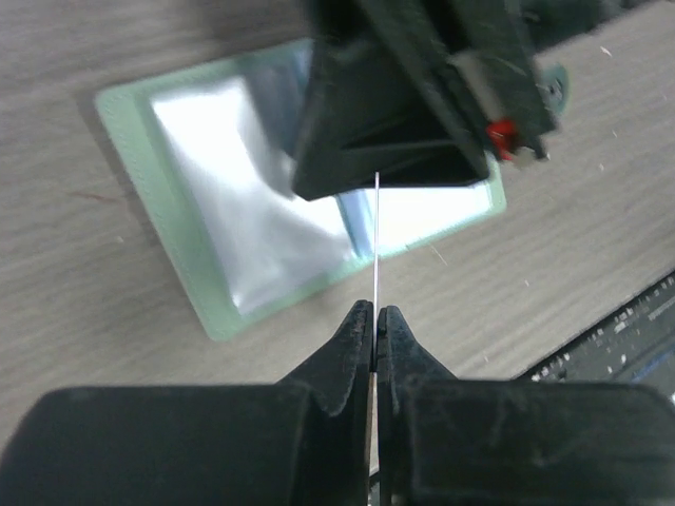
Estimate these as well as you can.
### I want to know how far the credit cards at <377, 242> is from the spot at <467, 59>. I need it in inches. Answer in a sentence.
The actual distance between the credit cards at <377, 242> and the spot at <467, 59> is close to 4.8 inches.

### Depth to the card holder at <174, 210>, please. I need it in inches. Answer in a sentence.
Along the camera's viewing axis, the card holder at <174, 210> is 7.4 inches out.

### The credit cards at <377, 242> are how far from the camera, in inches? Answer in a sentence.
Measured from the camera, the credit cards at <377, 242> are 8.7 inches away.

### Please give distance of the spot at <529, 174> from the card holder at <174, 210>. I need it in inches. Answer in a sentence.
The vector from the spot at <529, 174> to the card holder at <174, 210> has a length of 7.6 inches.

### Estimate the real-world distance between the spot at <286, 401> and the spot at <107, 116>. I need it in inches. Answer in a sentence.
The spot at <107, 116> lies at a distance from the spot at <286, 401> of about 6.7 inches.

### What's the depth of the spot at <25, 384> in this frame, in inches? Answer in a sentence.
From the look of it, the spot at <25, 384> is 7.0 inches from the camera.

### Report the depth value at the spot at <529, 174>. I need it in inches. Answer in a sentence.
The scene depth at the spot at <529, 174> is 10.1 inches.

### From the camera, how far is the spot at <107, 116>, in inches? Answer in a sentence.
The spot at <107, 116> appears at a camera distance of 6.8 inches.

